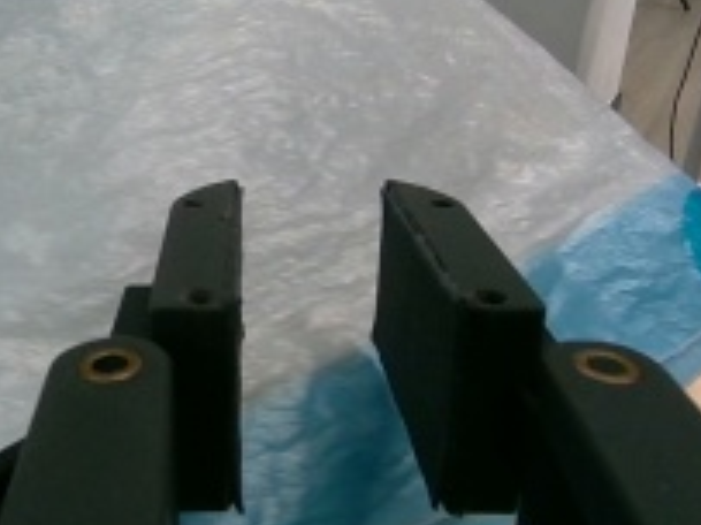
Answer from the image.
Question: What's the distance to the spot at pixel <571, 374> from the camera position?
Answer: That's 2.8 inches.

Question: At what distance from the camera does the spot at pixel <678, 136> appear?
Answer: Maybe 91.9 inches.

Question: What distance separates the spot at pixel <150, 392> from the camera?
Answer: 2.5 inches from the camera.

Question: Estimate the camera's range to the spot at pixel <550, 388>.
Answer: The depth is 2.8 inches.

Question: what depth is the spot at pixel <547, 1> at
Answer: I'd estimate 67.9 inches.

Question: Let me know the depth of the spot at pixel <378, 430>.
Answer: It's roughly 4.4 inches from the lens.

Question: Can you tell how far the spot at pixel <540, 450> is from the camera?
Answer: The spot at pixel <540, 450> sits about 3.0 inches away.

